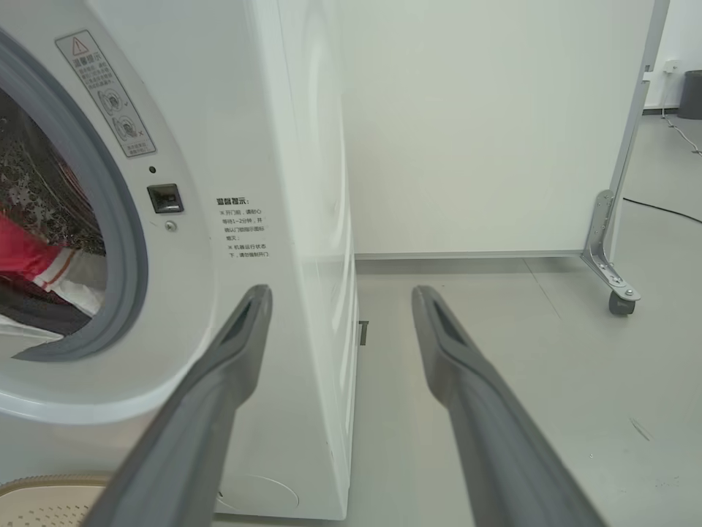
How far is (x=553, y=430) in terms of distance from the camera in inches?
22.36

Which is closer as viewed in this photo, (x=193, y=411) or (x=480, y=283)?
(x=193, y=411)

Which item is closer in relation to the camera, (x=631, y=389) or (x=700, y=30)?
(x=631, y=389)

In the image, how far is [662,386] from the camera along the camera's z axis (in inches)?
24.70

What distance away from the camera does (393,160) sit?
0.804 meters

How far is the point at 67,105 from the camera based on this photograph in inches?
8.32

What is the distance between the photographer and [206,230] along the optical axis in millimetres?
234

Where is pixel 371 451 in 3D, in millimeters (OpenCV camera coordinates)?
(30, 286, 551)

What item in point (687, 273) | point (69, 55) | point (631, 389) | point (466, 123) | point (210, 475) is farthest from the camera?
point (687, 273)

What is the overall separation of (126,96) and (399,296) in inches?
30.12

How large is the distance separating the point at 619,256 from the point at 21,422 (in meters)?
1.283

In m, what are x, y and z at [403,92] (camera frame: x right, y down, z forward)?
(0.104, -0.341, 0.724)

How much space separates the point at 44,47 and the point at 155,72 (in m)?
0.081

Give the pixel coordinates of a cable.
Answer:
(700, 222)

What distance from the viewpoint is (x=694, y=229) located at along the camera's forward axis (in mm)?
1107

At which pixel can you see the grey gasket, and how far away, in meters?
(130, 278), 0.276 meters

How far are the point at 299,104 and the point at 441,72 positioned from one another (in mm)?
554

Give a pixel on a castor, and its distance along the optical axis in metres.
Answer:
[622, 307], 0.776 metres

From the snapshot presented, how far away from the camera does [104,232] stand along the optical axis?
254 millimetres

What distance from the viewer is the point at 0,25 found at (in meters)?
0.186
